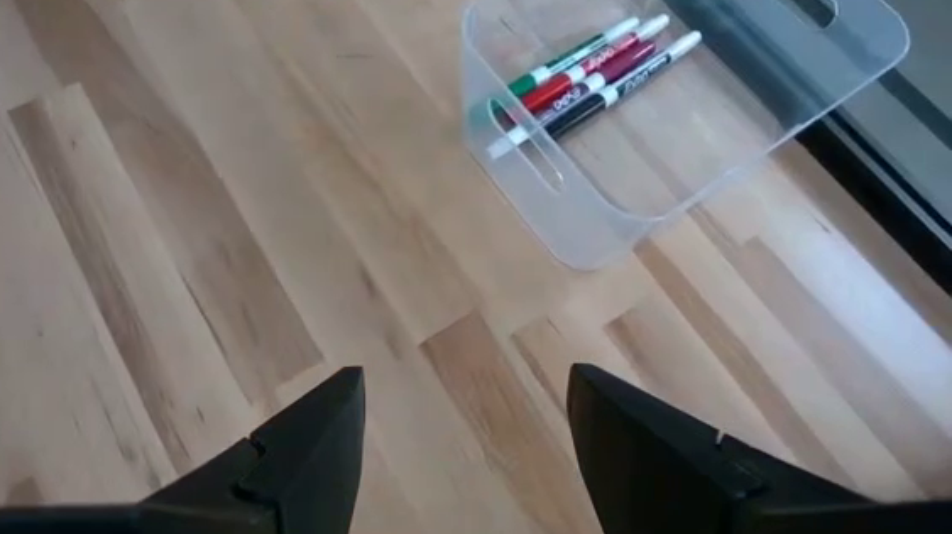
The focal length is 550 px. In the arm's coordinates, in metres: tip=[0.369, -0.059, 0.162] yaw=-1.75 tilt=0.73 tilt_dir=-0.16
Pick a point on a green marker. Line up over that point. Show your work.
Green marker: pixel (567, 61)
Going straight down, the gripper lands at: (450, 457)
Error right in the picture ≈ 0.076 m
Error up in the picture ≈ 0.233 m
Picture right, in the arm's axes = (cos(yaw), sin(yaw)) = (cos(-1.75), sin(-1.75)) = (-0.178, -0.984)
Picture up, in the arm's axes = (-sin(yaw), cos(yaw)) = (0.984, -0.178)
Move = error right × picture right + error up × picture up = 0.076 × (-0.178, -0.984) + 0.233 × (0.984, -0.178) = (0.216, -0.116) m
Target = tip + move = (0.369, -0.059) + (0.216, -0.116) = (0.585, -0.175) m
Length of the move = √(0.216² + (-0.116)²) = 0.245 m
Already lined up (within 0.02 m)? 0.245 ≥ 0.02, so no
